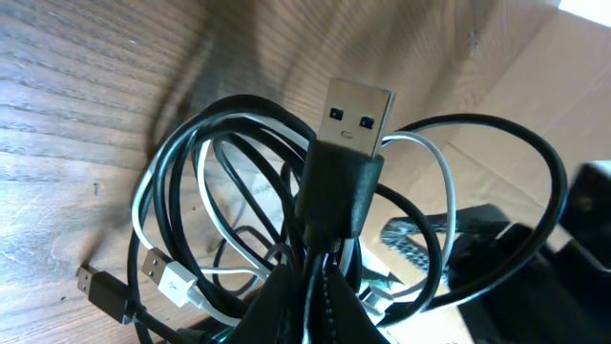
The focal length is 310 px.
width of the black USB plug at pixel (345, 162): 23 millimeters
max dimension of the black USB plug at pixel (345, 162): 50 millimeters
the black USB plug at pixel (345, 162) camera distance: 92 millimeters
